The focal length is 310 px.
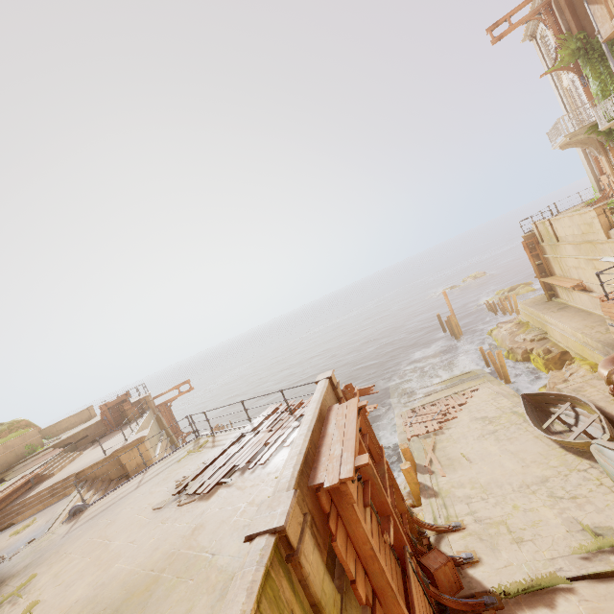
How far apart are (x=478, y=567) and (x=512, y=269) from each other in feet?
216

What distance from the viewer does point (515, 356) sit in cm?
2189

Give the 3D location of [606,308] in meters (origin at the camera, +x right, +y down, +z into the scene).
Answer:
(9.20, 0.04, 9.42)

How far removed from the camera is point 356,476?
4812 millimetres

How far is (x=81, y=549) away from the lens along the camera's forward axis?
307 inches

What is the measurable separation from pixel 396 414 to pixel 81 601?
63.4ft

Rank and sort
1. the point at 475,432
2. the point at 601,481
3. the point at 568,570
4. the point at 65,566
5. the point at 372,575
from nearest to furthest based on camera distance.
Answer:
the point at 372,575 < the point at 568,570 < the point at 65,566 < the point at 601,481 < the point at 475,432

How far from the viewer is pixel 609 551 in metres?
6.45

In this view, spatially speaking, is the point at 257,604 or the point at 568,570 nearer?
the point at 257,604

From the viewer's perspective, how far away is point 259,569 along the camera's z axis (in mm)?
2994

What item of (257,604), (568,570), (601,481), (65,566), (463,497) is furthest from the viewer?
(463,497)

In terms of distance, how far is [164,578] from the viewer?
5.34 m

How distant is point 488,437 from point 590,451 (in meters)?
4.21

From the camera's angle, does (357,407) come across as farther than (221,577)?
Yes

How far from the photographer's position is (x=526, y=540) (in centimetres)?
750

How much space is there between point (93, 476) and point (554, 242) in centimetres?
2854

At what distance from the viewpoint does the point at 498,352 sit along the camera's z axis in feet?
63.4

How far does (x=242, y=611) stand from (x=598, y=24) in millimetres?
25981

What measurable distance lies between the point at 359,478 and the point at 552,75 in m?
30.3

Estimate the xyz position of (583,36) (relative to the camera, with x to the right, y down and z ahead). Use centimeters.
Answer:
(1510, -1473, 1675)

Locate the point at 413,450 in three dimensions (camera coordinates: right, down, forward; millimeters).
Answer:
(5671, 7672, 16422)

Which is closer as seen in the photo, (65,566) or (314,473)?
(314,473)

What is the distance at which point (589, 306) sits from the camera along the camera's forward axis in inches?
693
